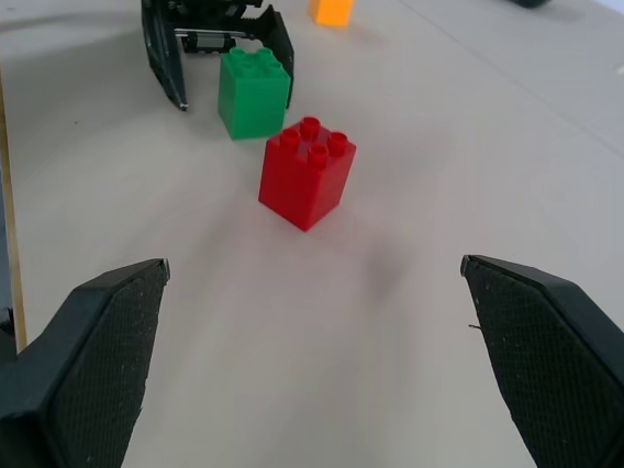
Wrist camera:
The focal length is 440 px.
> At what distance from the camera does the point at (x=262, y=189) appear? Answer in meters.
0.212
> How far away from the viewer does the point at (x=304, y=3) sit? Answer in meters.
0.421
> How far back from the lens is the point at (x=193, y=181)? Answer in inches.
8.7
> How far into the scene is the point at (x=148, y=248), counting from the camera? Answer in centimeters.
18.7
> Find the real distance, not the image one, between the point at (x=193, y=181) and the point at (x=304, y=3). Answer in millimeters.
286
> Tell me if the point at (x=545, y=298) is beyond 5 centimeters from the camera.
Yes
